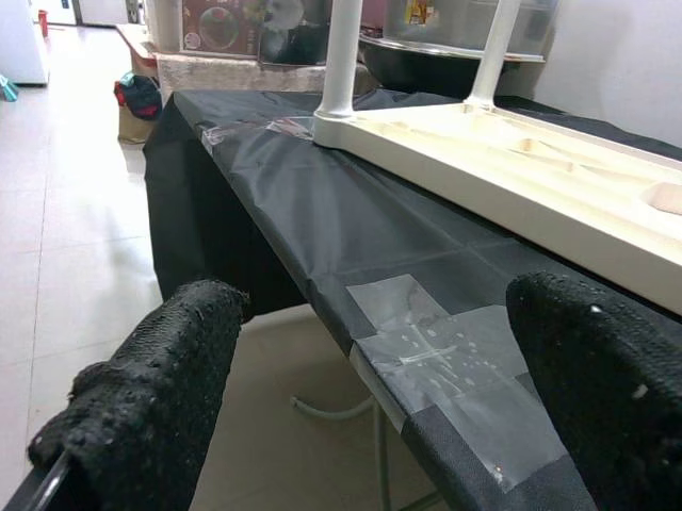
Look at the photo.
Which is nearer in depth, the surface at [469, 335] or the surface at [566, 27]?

the surface at [469, 335]

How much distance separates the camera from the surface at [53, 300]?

1.254 m

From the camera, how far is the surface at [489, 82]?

0.762 m

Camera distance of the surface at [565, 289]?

0.086 m

